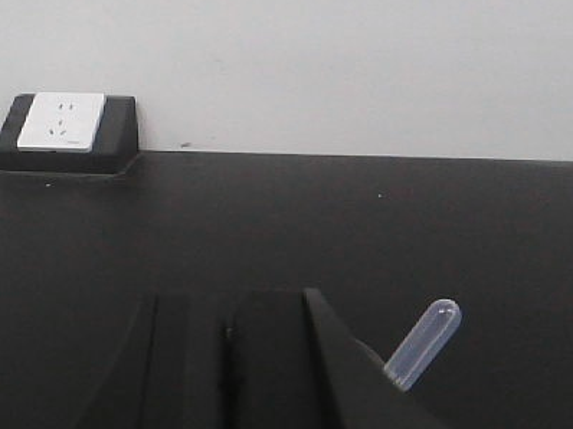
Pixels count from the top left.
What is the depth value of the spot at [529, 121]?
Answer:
About 78.4 cm.
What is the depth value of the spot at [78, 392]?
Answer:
About 40.7 cm.
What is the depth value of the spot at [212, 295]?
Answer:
About 51.1 cm.
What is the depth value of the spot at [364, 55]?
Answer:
About 76.5 cm.
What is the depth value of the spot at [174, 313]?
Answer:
About 10.8 cm.
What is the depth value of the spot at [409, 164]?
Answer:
About 77.7 cm.
